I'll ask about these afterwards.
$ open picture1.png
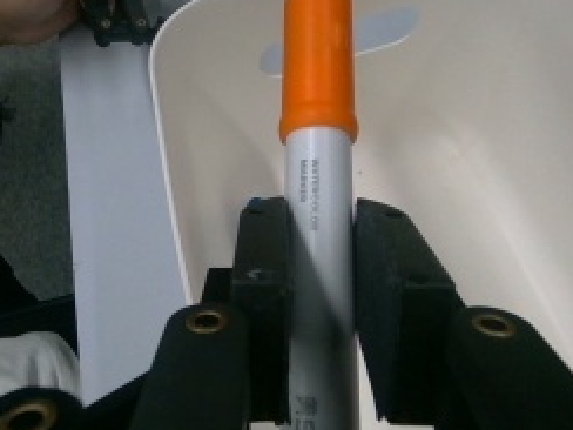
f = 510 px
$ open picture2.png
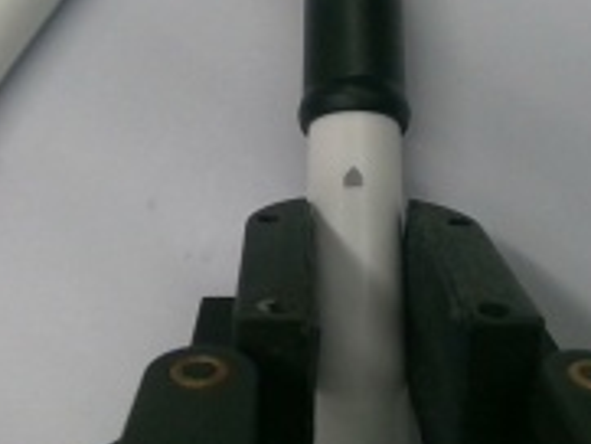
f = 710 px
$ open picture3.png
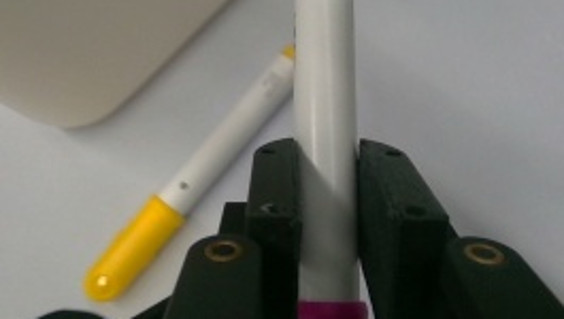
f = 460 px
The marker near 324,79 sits 10 cm from the camera.
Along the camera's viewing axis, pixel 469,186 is 19 cm out.
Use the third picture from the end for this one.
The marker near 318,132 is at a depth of 11 cm.
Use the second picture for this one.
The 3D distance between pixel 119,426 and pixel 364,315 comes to 5 cm.
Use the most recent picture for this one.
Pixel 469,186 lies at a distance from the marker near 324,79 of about 11 cm.
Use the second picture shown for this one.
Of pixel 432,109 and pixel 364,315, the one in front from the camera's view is pixel 364,315.
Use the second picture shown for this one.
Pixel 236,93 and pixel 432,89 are 3 cm apart.
